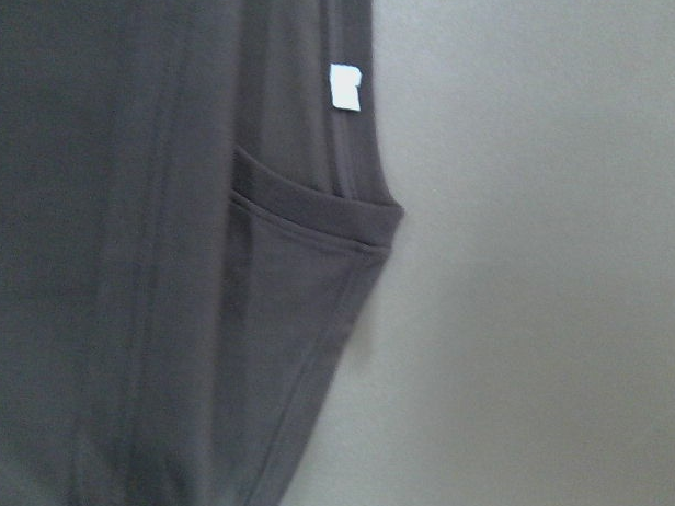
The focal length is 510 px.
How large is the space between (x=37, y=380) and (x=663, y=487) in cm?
30.0

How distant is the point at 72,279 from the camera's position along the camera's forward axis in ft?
0.655

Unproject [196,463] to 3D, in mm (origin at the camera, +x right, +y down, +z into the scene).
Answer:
(-58, 87, 209)

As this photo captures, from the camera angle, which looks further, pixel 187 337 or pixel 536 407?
pixel 536 407

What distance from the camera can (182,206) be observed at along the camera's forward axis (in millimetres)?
208

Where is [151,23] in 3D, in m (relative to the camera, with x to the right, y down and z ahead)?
(-0.076, -0.094, 0.206)

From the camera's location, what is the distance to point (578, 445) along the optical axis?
25.0 cm

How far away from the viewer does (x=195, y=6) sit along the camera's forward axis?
0.209 meters

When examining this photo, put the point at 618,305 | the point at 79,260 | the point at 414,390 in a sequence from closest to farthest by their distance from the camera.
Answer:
the point at 79,260 → the point at 414,390 → the point at 618,305

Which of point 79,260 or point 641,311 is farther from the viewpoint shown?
point 641,311

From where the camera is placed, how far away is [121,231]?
203mm

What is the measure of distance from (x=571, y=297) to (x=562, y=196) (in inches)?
1.95

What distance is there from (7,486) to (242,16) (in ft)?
0.689

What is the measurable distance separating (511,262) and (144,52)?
0.613 feet

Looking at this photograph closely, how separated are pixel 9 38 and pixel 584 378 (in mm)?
294

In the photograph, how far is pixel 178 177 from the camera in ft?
0.683

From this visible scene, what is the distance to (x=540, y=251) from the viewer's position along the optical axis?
0.804 feet

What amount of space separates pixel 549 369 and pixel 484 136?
0.117m

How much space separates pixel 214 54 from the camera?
0.211m

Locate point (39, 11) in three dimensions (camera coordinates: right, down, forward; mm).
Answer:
(-117, -95, 197)

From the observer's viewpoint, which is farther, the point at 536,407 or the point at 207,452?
the point at 536,407

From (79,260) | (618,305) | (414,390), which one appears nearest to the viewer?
(79,260)

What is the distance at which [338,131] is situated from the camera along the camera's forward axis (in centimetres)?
22.2
